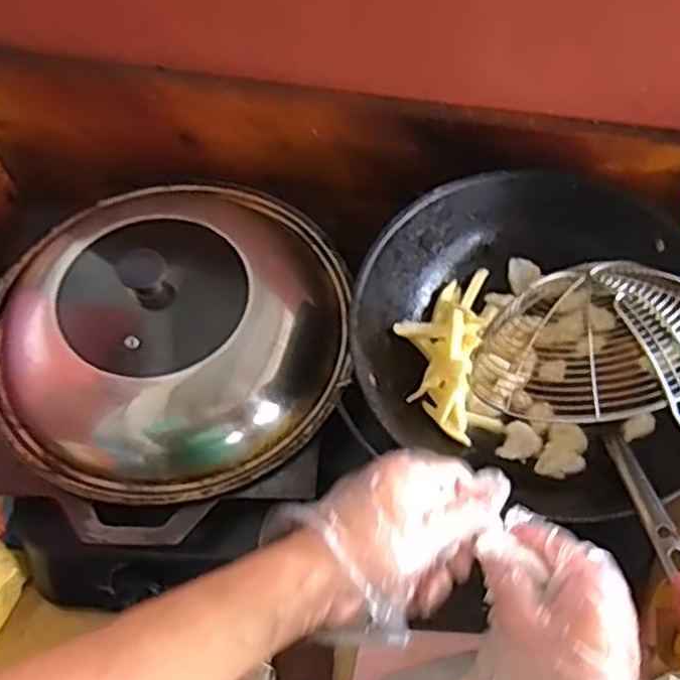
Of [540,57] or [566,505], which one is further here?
[540,57]

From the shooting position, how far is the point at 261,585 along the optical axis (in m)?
0.39

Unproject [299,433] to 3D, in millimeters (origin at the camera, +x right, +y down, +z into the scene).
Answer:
(-32, 84, 682)

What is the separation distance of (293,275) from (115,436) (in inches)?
8.63

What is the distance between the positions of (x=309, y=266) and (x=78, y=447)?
0.27 m

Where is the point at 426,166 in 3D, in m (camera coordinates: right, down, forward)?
(0.091, -0.168, 0.785)

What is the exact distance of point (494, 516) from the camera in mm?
450

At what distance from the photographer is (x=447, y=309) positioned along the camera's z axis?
0.72 metres

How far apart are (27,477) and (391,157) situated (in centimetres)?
44.1

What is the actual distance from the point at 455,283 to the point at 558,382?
136mm

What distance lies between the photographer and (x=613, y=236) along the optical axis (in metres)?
0.71

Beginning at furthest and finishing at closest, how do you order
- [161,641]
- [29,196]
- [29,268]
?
[29,196], [29,268], [161,641]

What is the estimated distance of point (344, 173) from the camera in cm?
80.9

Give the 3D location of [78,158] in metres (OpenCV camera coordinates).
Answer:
(-0.259, -0.179, 0.882)

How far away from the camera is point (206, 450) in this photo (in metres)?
0.70

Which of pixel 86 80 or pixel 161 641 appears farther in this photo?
pixel 86 80

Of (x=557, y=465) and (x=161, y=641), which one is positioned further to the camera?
(x=557, y=465)

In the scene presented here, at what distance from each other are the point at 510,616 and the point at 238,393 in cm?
39.5

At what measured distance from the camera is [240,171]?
2.727ft

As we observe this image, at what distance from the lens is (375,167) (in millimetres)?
800

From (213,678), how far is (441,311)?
42.2 centimetres

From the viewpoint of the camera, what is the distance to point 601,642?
354mm

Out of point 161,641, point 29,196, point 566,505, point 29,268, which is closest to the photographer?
point 161,641
